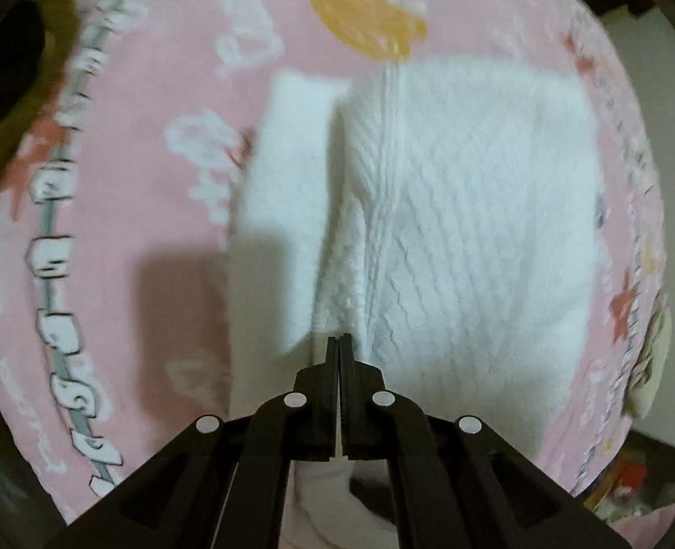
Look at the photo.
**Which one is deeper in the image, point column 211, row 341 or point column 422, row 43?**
point column 422, row 43

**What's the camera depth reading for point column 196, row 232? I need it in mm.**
approximately 164mm

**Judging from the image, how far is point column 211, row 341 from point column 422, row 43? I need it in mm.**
approximately 330mm

